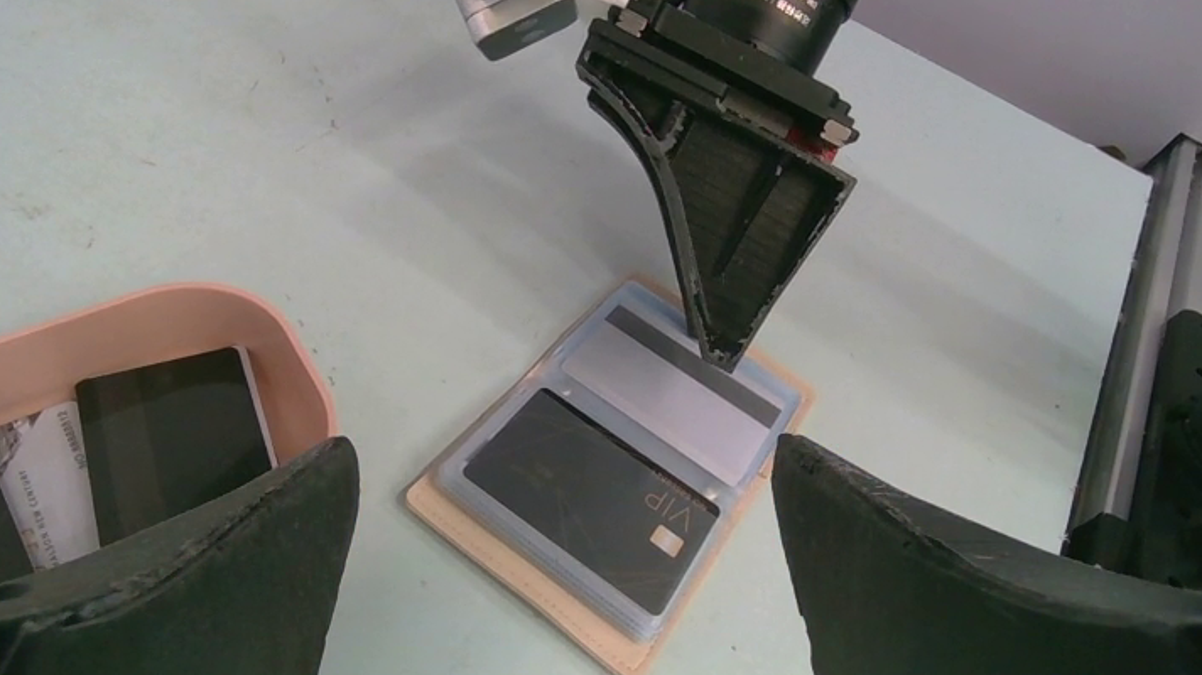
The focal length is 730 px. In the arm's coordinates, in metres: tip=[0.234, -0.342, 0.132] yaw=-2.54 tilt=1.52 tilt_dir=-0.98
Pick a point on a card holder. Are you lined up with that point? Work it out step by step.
Card holder: at (645, 405)
Spot straight below the gripper: (501, 628)
Error right in the image ~ 0.054 m
Error up in the image ~ 0.089 m
Image right, in the arm's axes = (cos(yaw), sin(yaw)) = (cos(-2.54), sin(-2.54)) = (-0.824, -0.566)
Image up, in the arm's axes = (-sin(yaw), cos(yaw)) = (0.566, -0.824)
Move = error right * image right + error up * image up = 0.054 * (-0.824, -0.566) + 0.089 * (0.566, -0.824) = (0.006, -0.104) m
New position = tip + move = (0.234, -0.342) + (0.006, -0.104) = (0.240, -0.446) m
Length of the move = sqrt(0.006**2 + (-0.104)**2) = 0.104 m
Lined up (within 0.02 m)? 0.104 >= 0.02, so no
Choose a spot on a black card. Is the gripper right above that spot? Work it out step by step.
Black card: at (556, 468)
Spot straight below the gripper: (501, 628)
Error right in the image ~ 0.016 m
Error up in the image ~ 0.056 m
Image right, in the arm's axes = (cos(yaw), sin(yaw)) = (cos(-2.54), sin(-2.54)) = (-0.824, -0.566)
Image up, in the arm's axes = (-sin(yaw), cos(yaw)) = (0.566, -0.824)
Move = error right * image right + error up * image up = 0.016 * (-0.824, -0.566) + 0.056 * (0.566, -0.824) = (0.019, -0.055) m
New position = tip + move = (0.234, -0.342) + (0.019, -0.055) = (0.253, -0.397) m
Length of the move = sqrt(0.019**2 + (-0.055)**2) = 0.058 m
Lined up (within 0.02 m)? 0.058 >= 0.02, so no
